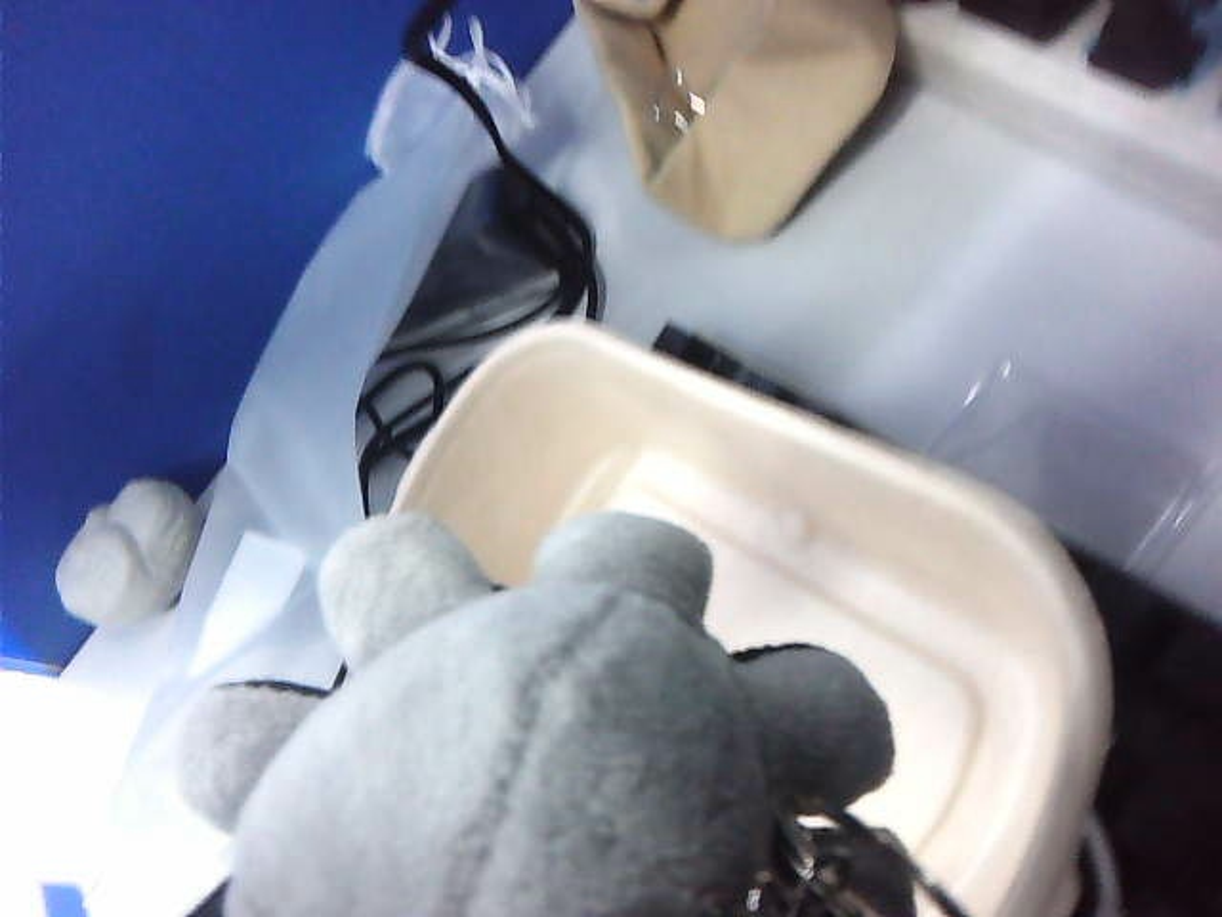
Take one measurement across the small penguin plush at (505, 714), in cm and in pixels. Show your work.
Real size: about 8.5 cm
Edge pixels: (191, 714), (886, 714)
Apparent size = 886 - 191 = 695 px
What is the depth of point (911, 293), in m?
0.285
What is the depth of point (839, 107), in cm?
28.1
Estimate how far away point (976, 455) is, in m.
0.255
